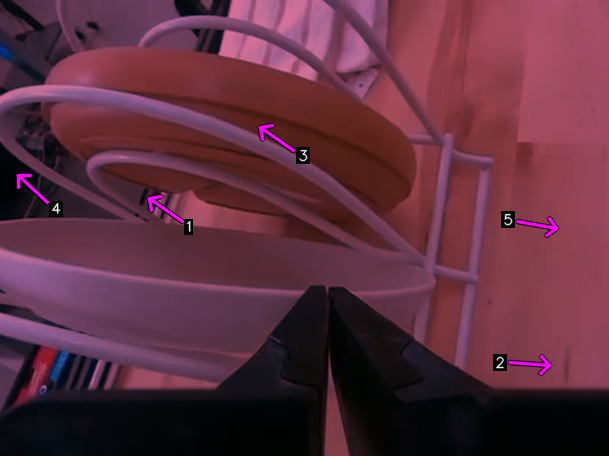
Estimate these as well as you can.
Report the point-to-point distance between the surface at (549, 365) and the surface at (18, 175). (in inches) 96.8
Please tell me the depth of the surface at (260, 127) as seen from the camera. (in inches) 5.3
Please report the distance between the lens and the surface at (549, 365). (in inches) 8.0
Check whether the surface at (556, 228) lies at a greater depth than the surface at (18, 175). nope
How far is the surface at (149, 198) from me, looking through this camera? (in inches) 13.8
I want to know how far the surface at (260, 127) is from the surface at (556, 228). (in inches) 7.0
